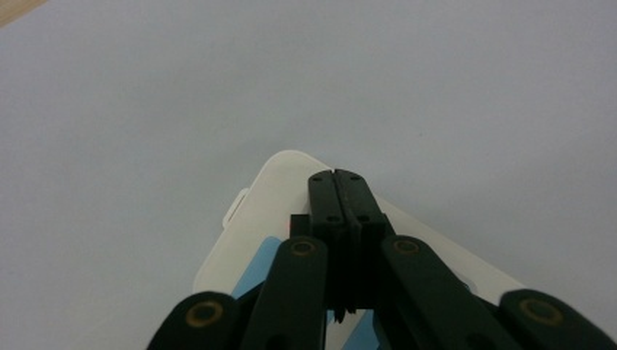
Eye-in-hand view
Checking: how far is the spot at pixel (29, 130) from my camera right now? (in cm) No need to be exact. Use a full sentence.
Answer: The distance between the lens and the spot at pixel (29, 130) is 16 centimetres.
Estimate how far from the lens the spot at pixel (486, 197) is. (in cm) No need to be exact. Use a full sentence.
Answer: The z-distance from the camera to the spot at pixel (486, 197) is 13 centimetres.
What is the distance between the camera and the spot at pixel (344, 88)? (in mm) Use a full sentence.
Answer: From the lens, the spot at pixel (344, 88) is about 145 millimetres away.
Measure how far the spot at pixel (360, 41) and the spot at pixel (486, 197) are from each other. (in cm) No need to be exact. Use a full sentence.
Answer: The spot at pixel (360, 41) and the spot at pixel (486, 197) sit about 9 centimetres from each other.
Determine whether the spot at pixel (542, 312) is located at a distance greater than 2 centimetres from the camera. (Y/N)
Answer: Y.
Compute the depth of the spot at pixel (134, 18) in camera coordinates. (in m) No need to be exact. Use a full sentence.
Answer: The depth of the spot at pixel (134, 18) is 0.16 metres.
